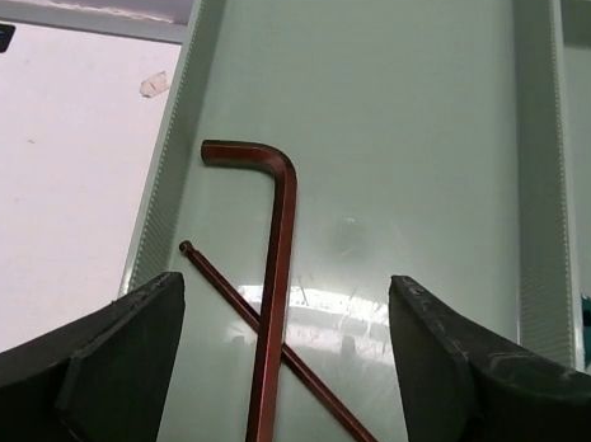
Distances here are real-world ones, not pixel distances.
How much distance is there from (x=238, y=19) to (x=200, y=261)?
135 millimetres

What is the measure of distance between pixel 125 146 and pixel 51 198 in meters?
0.08

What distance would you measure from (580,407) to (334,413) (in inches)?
6.47

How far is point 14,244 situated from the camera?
42.4cm

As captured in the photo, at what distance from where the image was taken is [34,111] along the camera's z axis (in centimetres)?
47.0

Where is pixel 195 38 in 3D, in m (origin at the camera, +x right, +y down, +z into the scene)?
(-0.047, -0.085, 0.233)

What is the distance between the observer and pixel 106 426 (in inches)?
3.68

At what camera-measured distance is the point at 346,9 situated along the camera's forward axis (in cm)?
27.3

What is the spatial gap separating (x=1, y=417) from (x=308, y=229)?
0.567 feet

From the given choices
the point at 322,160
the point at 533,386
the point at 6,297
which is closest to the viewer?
the point at 533,386

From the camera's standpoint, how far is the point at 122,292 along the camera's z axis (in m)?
0.18

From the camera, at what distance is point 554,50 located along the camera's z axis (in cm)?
22.1

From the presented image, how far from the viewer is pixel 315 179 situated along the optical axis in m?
0.24

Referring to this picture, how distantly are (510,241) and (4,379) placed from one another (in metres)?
0.21

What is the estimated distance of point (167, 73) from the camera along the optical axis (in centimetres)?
48.7

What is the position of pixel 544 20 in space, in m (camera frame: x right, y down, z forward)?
(0.118, -0.095, 0.235)

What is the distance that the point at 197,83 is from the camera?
239 mm

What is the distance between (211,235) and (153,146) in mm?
260

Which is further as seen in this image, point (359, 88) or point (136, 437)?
point (359, 88)

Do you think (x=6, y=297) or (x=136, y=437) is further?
(x=6, y=297)

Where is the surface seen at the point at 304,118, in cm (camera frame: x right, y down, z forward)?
(0.4, -5.1, 24.8)

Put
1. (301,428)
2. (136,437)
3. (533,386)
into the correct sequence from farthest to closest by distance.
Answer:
1. (301,428)
2. (136,437)
3. (533,386)

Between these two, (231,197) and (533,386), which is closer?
(533,386)
